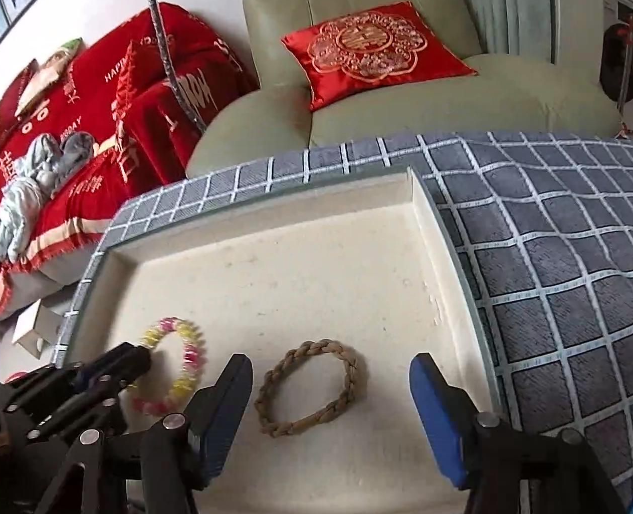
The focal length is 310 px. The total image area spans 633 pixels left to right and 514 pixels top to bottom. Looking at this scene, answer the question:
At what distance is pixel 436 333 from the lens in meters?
0.159

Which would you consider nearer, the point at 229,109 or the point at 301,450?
the point at 301,450

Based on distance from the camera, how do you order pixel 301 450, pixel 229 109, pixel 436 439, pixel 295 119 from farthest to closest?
pixel 229 109, pixel 295 119, pixel 301 450, pixel 436 439

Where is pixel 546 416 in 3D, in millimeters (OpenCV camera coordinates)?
(119, 80, 110)

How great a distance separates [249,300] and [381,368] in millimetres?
100

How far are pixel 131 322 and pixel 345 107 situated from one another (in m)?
0.578

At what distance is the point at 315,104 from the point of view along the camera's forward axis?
26.48 inches

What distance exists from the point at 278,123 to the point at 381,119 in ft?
0.663

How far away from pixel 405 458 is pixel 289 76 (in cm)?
100.8

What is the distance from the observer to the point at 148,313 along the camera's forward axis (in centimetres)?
22.7

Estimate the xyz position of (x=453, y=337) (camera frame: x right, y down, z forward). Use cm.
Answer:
(7.5, 4.3, 15.3)

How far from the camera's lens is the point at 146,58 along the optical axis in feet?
2.308

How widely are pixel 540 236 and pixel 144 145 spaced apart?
825mm

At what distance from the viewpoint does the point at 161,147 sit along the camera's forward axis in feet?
2.260

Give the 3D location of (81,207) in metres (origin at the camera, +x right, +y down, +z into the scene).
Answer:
(-0.783, -0.184, 0.803)

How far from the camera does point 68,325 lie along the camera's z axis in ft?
0.823

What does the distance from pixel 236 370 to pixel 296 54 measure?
90.8 centimetres

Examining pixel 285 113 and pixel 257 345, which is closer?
pixel 257 345

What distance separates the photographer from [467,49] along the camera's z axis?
780 mm

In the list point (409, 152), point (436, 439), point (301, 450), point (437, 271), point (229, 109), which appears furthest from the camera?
point (229, 109)

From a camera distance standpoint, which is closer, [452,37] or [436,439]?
[436,439]

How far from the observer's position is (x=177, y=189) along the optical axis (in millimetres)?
353

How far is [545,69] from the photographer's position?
51.9 centimetres
